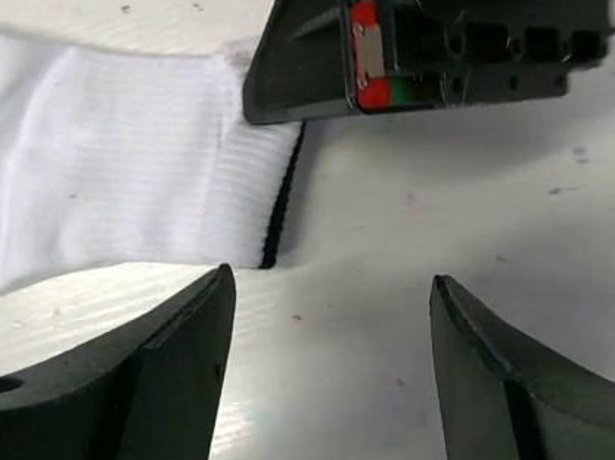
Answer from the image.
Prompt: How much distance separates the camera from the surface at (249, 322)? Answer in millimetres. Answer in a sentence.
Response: Seen from the camera, the surface at (249, 322) lies at a depth of 206 mm.

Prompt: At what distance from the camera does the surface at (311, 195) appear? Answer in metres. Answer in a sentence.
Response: Seen from the camera, the surface at (311, 195) lies at a depth of 0.205 m.

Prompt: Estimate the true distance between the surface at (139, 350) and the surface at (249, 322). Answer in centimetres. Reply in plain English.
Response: Straight-line distance, the surface at (139, 350) to the surface at (249, 322): 11.2 cm.

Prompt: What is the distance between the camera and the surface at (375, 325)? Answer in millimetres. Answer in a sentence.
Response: The surface at (375, 325) is at a depth of 203 mm.

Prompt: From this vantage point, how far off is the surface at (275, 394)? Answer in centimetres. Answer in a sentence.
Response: Measured from the camera, the surface at (275, 394) is 20.5 cm away.

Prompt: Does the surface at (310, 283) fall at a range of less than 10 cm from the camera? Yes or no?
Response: no

